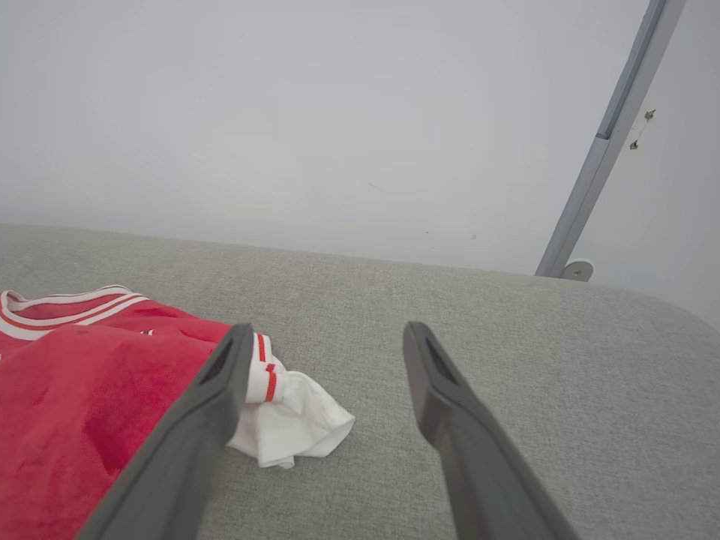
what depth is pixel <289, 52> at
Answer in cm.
Maybe 41.3 centimeters.
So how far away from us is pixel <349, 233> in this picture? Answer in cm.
It's about 56.2 centimeters away.
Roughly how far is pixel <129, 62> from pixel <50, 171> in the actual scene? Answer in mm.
240 millimeters
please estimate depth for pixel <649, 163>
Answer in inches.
Pixel <649, 163> sits about 20.0 inches away.
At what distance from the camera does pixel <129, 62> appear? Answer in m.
0.422 meters from the camera.
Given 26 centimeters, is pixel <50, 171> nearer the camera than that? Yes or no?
No.
